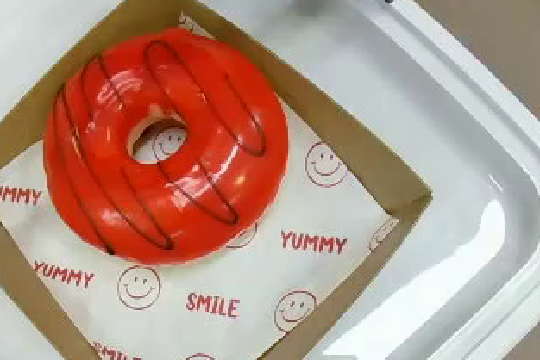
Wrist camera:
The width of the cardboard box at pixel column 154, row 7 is 14.7 cm.
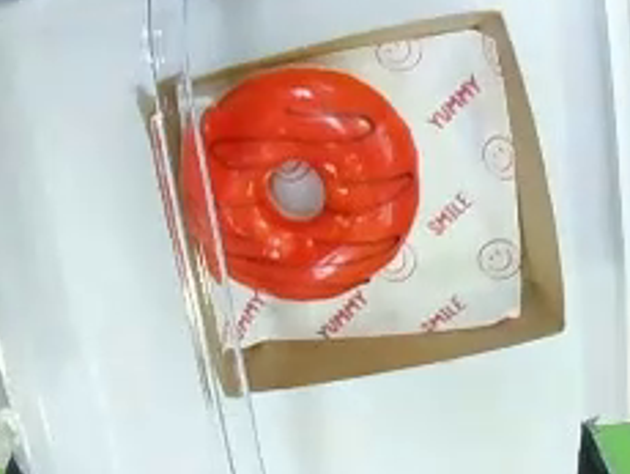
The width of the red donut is 9.0 cm.
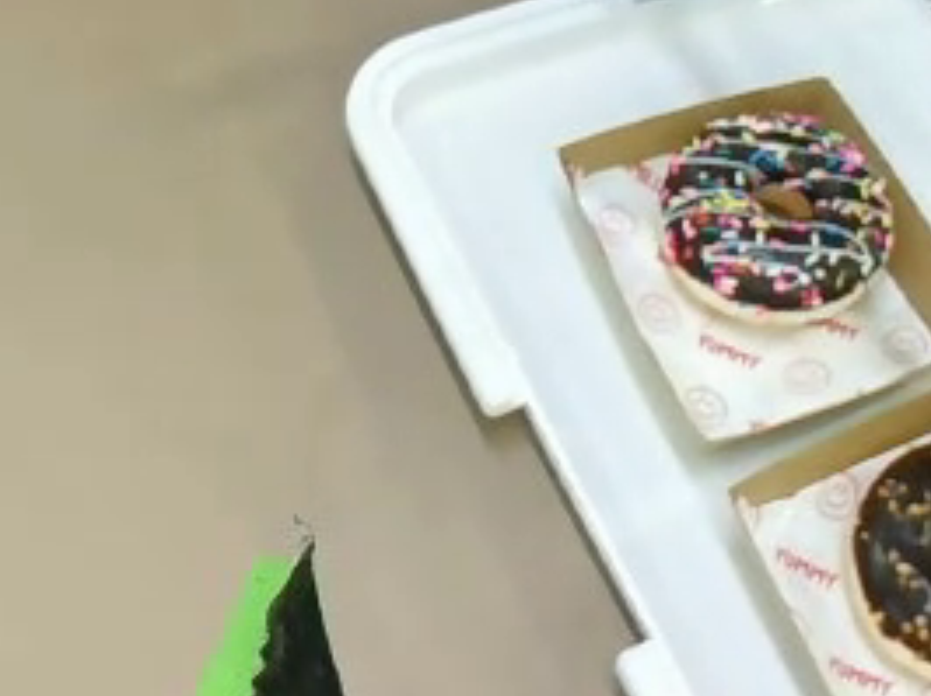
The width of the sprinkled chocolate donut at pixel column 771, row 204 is 9.1 cm.
